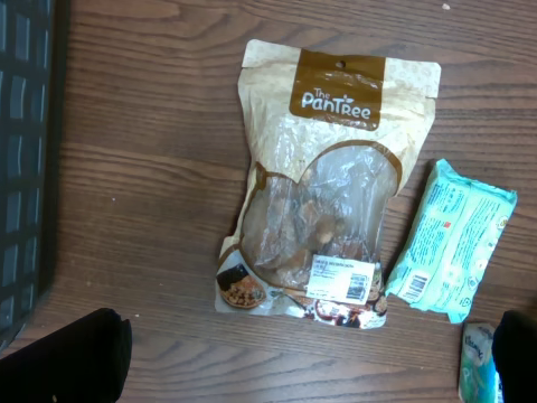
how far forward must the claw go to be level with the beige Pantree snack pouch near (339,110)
Depth-wise, along the approach, the beige Pantree snack pouch near (339,110) lies in front of the fingers by 21.2cm.
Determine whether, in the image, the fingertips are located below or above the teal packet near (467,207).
The fingertips appear below the teal packet near (467,207) in the image.
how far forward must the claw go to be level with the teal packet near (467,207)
Depth-wise, along the approach, the teal packet near (467,207) lies in front of the fingers by 19.0cm.
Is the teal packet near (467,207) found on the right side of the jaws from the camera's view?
Yes.
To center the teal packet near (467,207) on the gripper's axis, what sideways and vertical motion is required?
Aligning the claw with the teal packet near (467,207) in the end effector's frame takes 13.5cm right and 6.0cm down.
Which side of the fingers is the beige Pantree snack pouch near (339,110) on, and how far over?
Relative to the jaws, the side-to-side position of the beige Pantree snack pouch near (339,110) is 3.0cm right.
